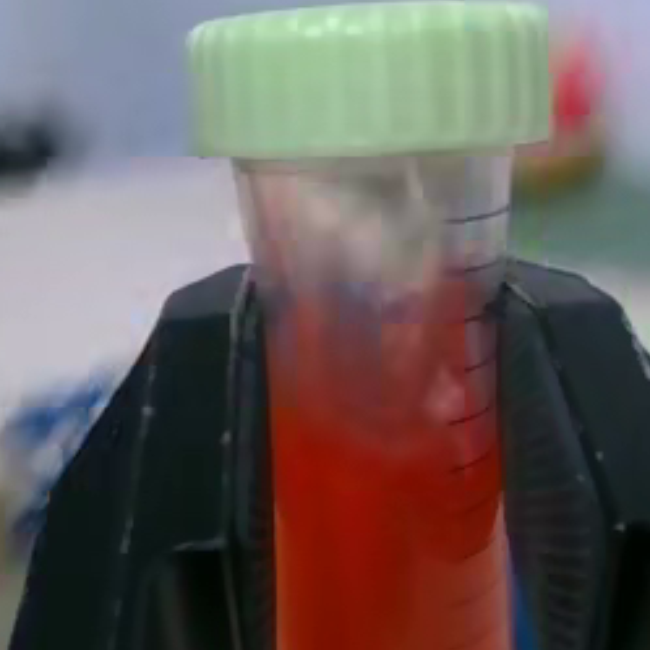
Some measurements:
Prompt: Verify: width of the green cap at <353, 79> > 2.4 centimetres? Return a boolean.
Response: False

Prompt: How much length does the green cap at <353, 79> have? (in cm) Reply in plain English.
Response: close to 3.0 centimetres

